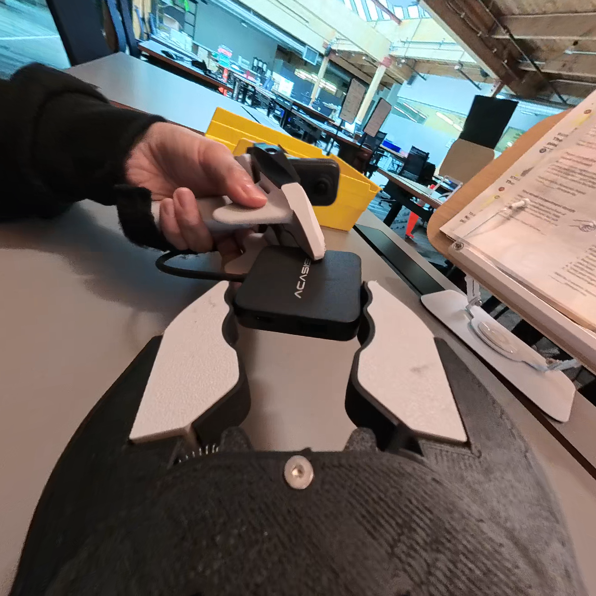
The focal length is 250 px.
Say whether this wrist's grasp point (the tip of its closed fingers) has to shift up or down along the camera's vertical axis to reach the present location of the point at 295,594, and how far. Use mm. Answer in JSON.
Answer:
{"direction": "down", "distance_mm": 52}

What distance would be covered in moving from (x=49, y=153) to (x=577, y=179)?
516 millimetres

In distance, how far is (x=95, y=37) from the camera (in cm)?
95.2

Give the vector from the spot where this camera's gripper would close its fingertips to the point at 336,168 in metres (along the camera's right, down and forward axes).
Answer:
(0.038, -0.120, 0.102)

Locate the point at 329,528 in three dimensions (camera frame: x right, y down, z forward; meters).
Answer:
(0.005, 0.039, 0.043)

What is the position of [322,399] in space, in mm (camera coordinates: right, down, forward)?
(19, 81, 200)

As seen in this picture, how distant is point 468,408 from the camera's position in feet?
0.216

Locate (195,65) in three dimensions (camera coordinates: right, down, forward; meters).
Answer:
(-1.003, -2.279, 2.452)

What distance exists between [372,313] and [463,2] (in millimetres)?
7022

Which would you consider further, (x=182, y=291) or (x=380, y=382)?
(x=182, y=291)

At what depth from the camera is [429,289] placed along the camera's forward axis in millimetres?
467

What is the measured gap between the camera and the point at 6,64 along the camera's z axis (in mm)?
2612

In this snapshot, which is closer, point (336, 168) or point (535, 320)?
point (336, 168)

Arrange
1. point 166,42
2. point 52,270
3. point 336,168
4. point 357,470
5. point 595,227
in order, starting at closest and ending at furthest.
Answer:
1. point 357,470
2. point 52,270
3. point 336,168
4. point 595,227
5. point 166,42

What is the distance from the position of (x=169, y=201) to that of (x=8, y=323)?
0.405 ft

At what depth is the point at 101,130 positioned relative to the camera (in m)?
0.179

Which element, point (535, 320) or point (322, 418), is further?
point (535, 320)

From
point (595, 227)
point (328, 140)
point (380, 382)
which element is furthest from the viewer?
point (328, 140)

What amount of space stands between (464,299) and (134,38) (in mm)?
3303

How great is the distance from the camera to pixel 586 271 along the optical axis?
0.258 meters

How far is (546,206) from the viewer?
0.975 ft

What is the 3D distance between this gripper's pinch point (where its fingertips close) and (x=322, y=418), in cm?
10.9

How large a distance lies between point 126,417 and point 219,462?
0.100 ft

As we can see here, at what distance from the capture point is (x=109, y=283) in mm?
205

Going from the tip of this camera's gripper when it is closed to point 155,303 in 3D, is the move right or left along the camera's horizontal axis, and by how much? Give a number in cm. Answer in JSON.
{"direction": "left", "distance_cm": 11.9}

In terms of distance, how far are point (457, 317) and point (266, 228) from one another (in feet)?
1.202

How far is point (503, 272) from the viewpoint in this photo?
0.298 metres
